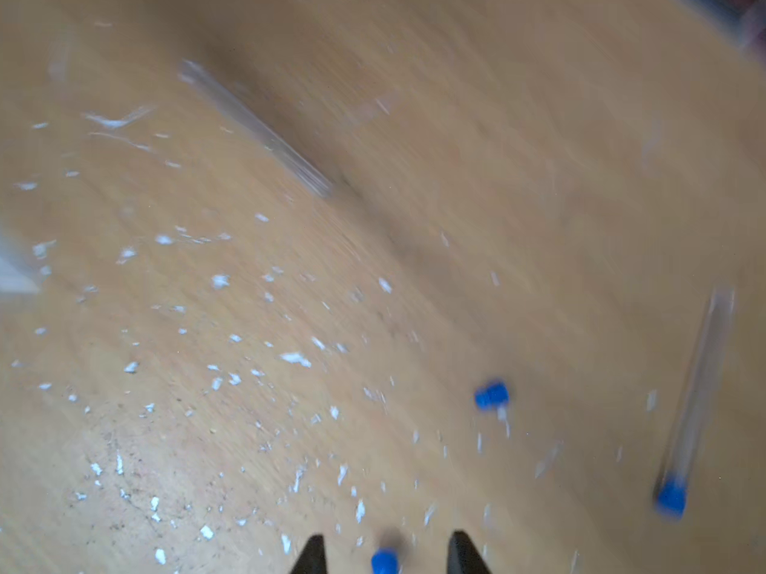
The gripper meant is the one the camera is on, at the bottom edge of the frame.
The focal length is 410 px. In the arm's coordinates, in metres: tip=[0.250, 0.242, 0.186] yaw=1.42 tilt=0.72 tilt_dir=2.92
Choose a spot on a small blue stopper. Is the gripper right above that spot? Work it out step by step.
Small blue stopper: pixel (494, 394)
Going straight down, the gripper lands at: (361, 478)
Offset right in the image ≈ 0.089 m
Offset up in the image ≈ 0.052 m
Image right, in the arm's axes = (cos(yaw), sin(yaw)) = (cos(1.42), sin(1.42)) = (0.150, 0.989)
Image up, in the arm's axes = (-sin(yaw), cos(yaw)) = (-0.989, 0.150)
Move = offset right × image right + offset up × image up = 0.089 × (0.150, 0.989) + 0.052 × (-0.989, 0.150) = (-0.038, 0.096) m
Goal = tip + move = (0.250, 0.242) + (-0.038, 0.096) = (0.212, 0.338) m
Length of the move = √((-0.038)² + 0.096²) = 0.103 m
Lined up (within 0.02 m)? 0.103 ≥ 0.02, so no
